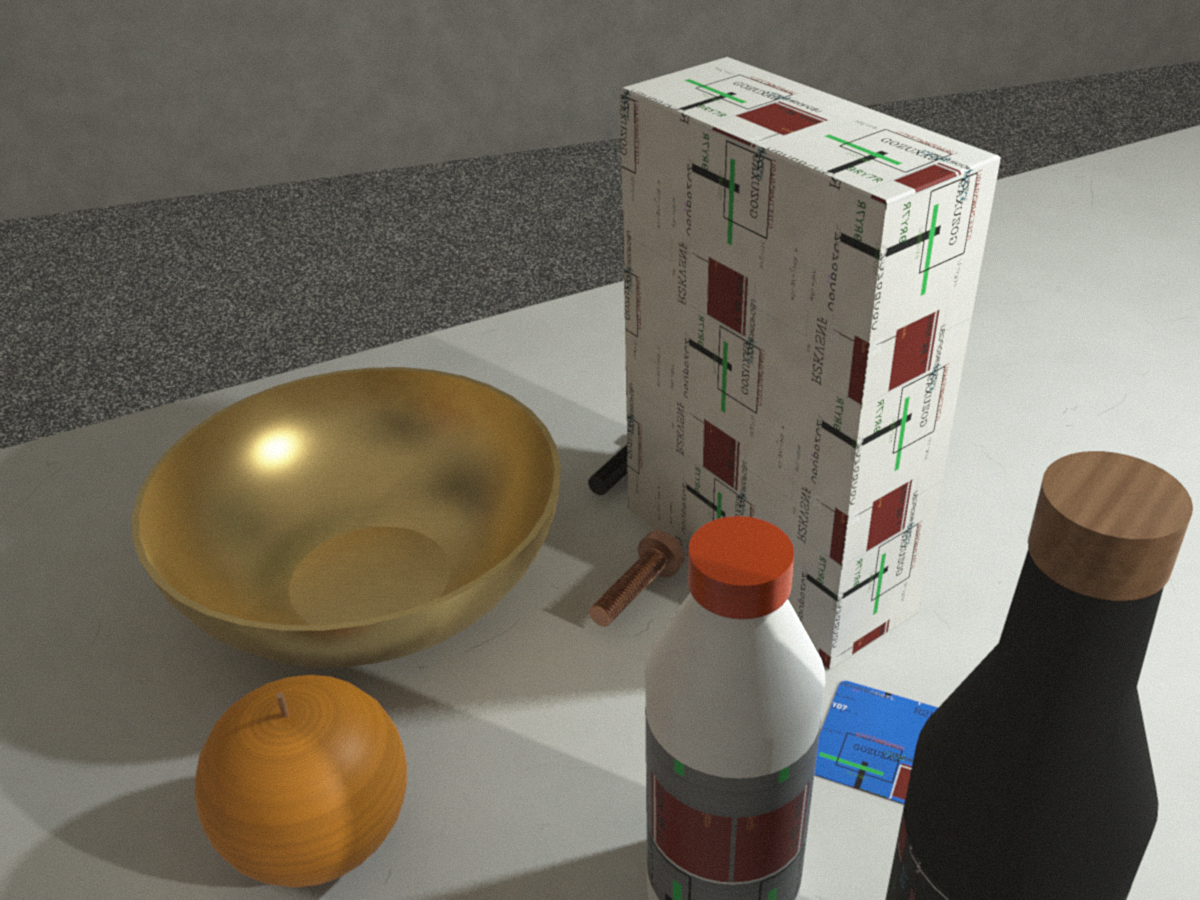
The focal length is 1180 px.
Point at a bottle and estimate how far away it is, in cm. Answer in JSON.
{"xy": [731, 724], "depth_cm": 34.5}
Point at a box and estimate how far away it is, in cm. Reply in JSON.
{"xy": [797, 328], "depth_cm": 45.0}
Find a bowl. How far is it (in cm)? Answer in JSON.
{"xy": [349, 514], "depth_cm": 60.9}
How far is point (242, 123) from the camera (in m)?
2.52
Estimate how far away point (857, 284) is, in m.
0.41
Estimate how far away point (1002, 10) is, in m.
2.85
